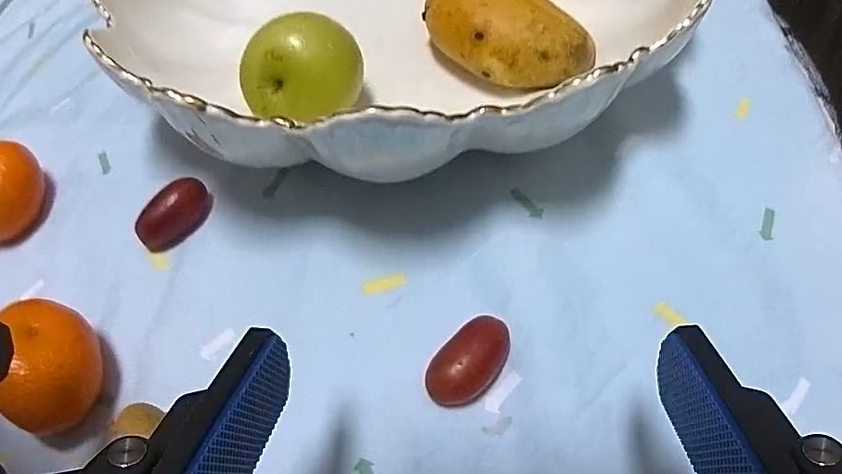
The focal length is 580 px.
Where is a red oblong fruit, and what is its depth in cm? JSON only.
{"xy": [461, 371], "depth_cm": 15.9}
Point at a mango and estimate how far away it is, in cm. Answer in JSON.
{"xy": [508, 34], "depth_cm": 22.2}
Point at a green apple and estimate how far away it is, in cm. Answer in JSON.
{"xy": [302, 64], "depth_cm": 19.8}
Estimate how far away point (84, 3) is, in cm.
31.4
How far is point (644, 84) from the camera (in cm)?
25.0
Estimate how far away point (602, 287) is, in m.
0.186
